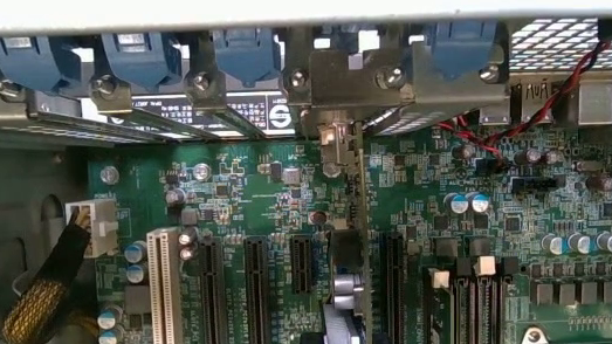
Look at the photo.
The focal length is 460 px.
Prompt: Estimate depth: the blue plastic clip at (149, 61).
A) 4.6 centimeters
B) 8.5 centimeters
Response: B

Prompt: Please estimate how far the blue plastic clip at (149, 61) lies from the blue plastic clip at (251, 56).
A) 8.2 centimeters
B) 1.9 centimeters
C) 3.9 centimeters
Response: B

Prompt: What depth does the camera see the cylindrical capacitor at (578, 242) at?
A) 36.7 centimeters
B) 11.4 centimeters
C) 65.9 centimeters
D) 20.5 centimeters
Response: D

